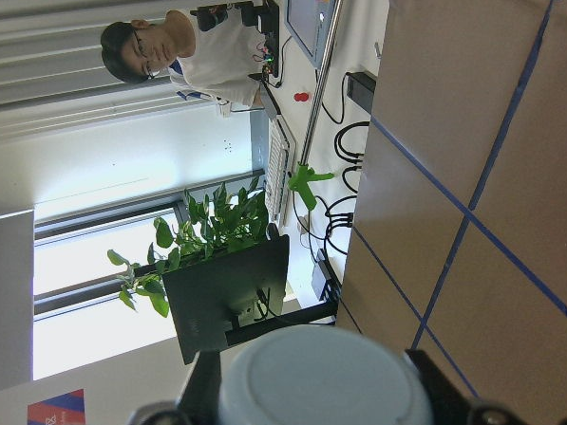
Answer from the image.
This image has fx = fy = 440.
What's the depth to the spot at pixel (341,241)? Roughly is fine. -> 1.05 m
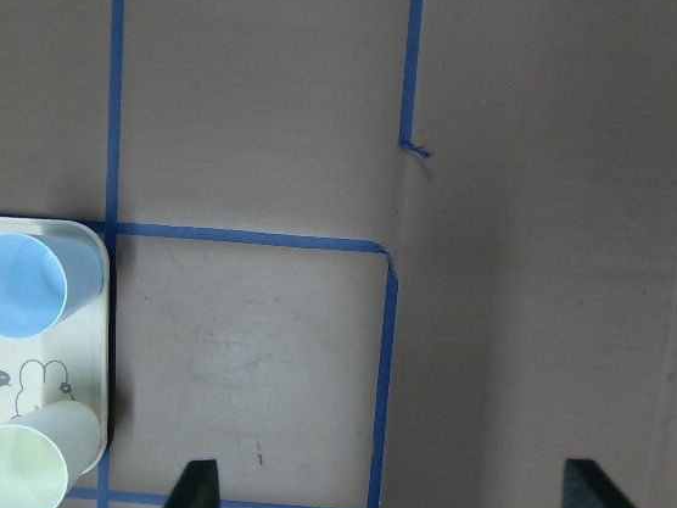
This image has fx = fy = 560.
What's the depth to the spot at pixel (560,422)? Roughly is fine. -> 0.48 m
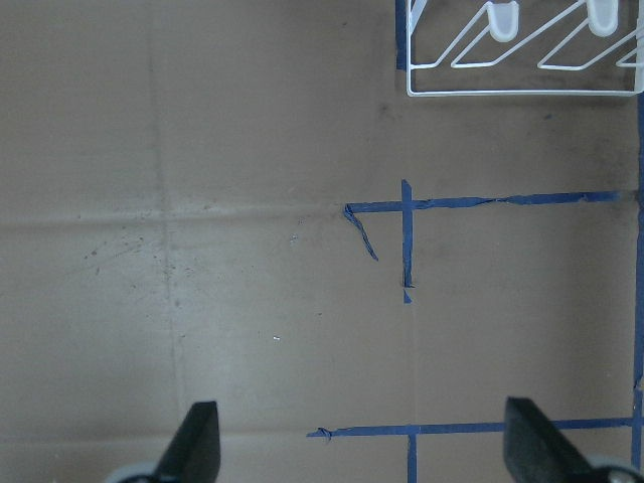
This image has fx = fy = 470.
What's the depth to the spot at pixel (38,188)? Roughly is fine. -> 0.49 m
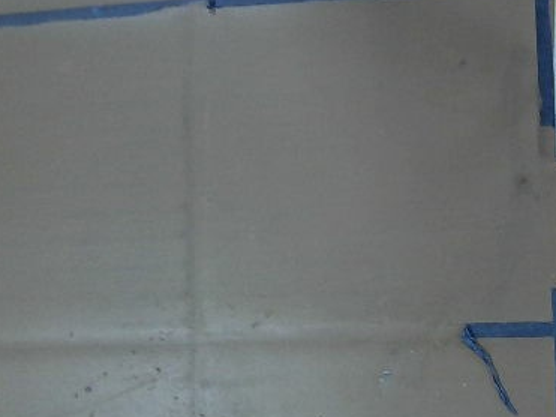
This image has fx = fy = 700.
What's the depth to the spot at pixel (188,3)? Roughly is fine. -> 0.52 m
